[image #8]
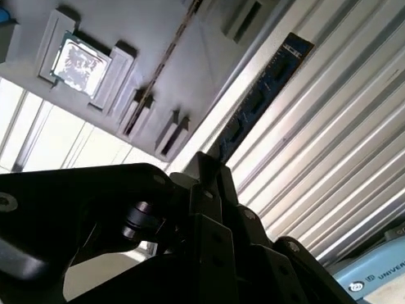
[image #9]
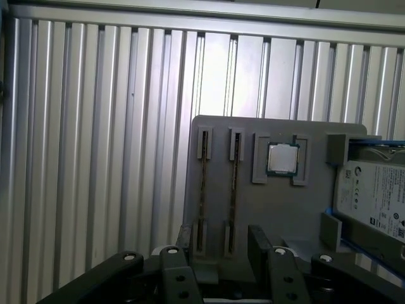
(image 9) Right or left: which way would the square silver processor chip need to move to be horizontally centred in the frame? left
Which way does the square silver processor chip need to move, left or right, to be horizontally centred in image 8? right
